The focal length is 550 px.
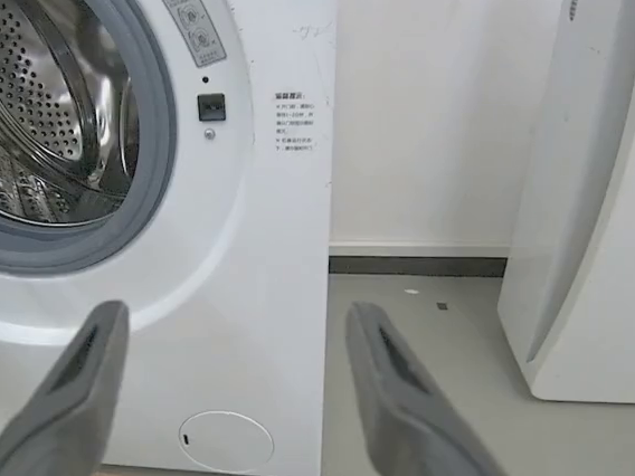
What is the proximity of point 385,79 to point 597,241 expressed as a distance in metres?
0.419

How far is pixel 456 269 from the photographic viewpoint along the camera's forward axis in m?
1.104

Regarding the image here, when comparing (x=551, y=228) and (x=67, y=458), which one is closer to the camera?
(x=67, y=458)

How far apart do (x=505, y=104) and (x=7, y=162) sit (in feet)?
2.538

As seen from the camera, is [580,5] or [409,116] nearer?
[580,5]

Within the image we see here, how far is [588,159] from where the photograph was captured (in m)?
0.673

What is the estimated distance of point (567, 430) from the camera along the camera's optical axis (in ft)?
2.589

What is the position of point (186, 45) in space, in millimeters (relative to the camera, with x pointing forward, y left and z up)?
(432, 103, 151)

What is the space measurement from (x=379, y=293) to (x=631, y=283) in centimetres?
44.3

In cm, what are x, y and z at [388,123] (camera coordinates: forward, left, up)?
(96.8, -11.4, 19.0)

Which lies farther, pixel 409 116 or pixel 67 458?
pixel 409 116

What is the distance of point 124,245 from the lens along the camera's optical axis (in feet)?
1.701

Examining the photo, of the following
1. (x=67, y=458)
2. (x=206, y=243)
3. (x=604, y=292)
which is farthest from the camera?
(x=604, y=292)

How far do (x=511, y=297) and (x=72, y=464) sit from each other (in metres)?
0.896

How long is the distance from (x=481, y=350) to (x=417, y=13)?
0.534 m

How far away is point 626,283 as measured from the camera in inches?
27.64

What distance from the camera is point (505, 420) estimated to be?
80.4cm

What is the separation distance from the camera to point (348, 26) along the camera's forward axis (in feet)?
2.932

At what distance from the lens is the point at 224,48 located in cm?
43.1

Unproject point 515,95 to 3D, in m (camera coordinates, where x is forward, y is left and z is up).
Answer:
(0.946, -0.306, 0.223)

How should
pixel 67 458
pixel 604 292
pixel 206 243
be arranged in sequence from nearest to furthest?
pixel 67 458, pixel 206 243, pixel 604 292

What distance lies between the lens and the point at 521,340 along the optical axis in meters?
0.862

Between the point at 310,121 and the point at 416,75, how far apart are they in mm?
541
